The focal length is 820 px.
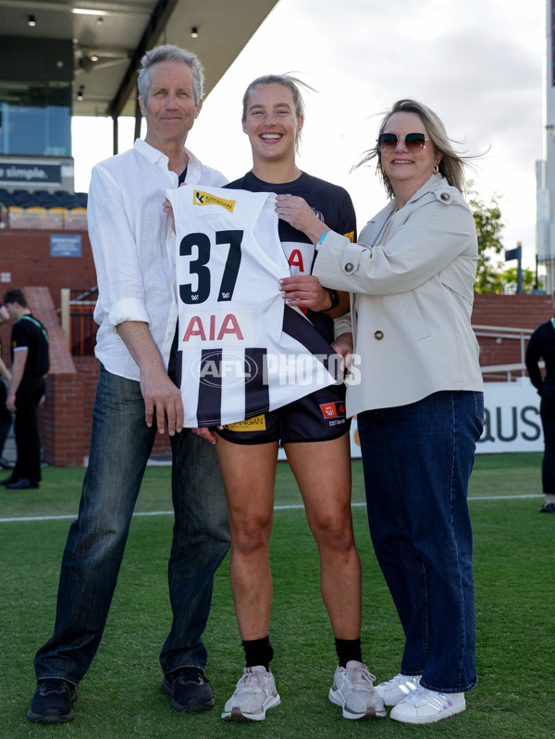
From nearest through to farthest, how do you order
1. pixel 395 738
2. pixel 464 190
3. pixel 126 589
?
pixel 395 738
pixel 464 190
pixel 126 589

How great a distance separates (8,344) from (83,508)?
12954 mm

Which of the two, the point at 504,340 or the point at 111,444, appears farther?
the point at 504,340

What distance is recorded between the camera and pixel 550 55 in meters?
44.7

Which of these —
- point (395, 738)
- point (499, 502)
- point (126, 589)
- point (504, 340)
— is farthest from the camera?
point (504, 340)

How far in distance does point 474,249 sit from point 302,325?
631 mm

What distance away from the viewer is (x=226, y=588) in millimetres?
4301

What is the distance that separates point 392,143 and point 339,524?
4.21 feet

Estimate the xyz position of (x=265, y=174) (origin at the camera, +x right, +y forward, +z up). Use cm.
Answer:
(-4, 278, 66)

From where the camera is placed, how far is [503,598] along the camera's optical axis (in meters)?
4.05

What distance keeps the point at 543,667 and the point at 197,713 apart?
1.31 metres

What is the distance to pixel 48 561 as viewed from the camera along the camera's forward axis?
5.09m

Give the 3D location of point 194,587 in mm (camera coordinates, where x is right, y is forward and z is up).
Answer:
(-290, 2861, -766)

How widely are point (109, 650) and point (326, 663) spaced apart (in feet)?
2.96

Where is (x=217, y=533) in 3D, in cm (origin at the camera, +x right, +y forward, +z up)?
(-21, 286, -57)

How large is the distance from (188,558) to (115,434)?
53 cm

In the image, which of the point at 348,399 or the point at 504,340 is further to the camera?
the point at 504,340

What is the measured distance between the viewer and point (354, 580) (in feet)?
8.91

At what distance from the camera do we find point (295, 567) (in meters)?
4.80

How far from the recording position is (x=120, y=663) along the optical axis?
3197mm

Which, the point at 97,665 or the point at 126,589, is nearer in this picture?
the point at 97,665

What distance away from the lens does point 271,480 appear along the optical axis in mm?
2697

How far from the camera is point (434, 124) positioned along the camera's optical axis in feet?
9.02
